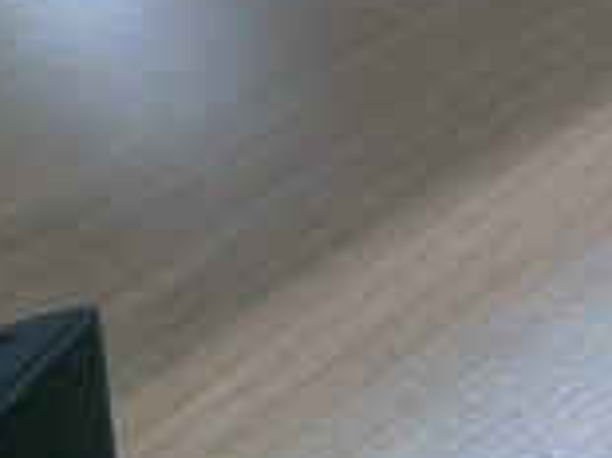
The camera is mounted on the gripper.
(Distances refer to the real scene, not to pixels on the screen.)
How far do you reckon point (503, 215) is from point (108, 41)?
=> Straight-line distance, point (503, 215) to point (108, 41): 10.9 cm.
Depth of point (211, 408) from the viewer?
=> Point (211, 408) is at a depth of 13.6 cm.
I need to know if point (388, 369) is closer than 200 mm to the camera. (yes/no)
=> yes
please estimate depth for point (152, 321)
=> Point (152, 321) is at a depth of 15.0 cm.
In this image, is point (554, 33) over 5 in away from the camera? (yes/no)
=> yes
